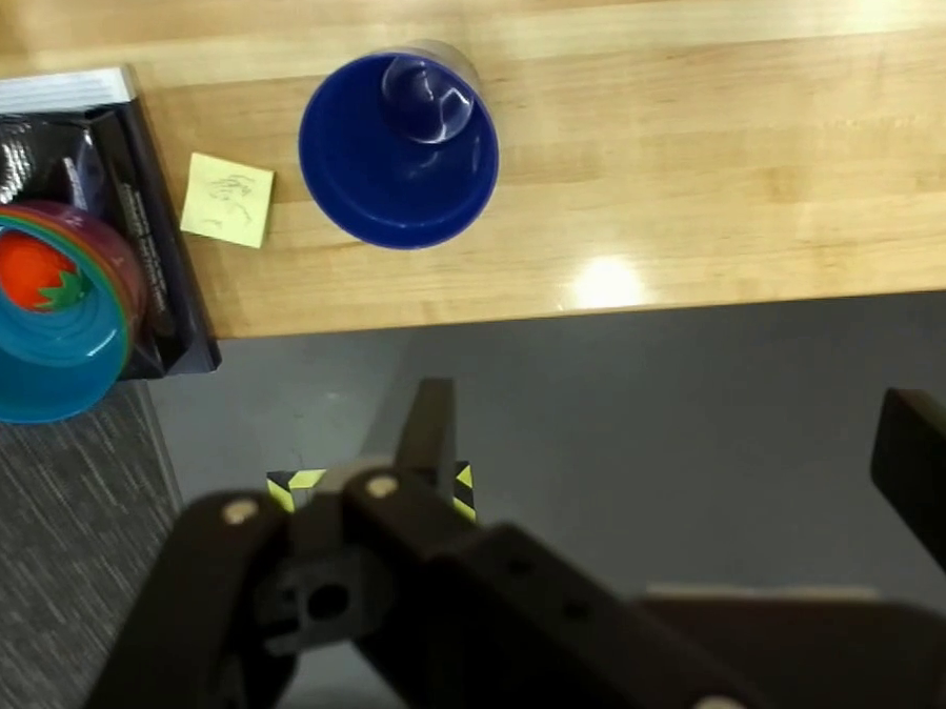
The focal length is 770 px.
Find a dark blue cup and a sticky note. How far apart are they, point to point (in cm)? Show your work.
Dark blue cup: pixel (399, 147), depth ≈ 46.3 cm
Sticky note: pixel (226, 205), depth ≈ 49.5 cm
Gap in the image plane ≈ 12.0 cm
Depth gap = 49.5 - 46.3 = 3.2 cm
Straight-line distance = √(gap in the image plane² + depth gap²) = √(12.0² + 3.2²) = 12.4 cm
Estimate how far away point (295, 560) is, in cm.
10.9
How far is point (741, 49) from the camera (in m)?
0.47
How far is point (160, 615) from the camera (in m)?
0.09
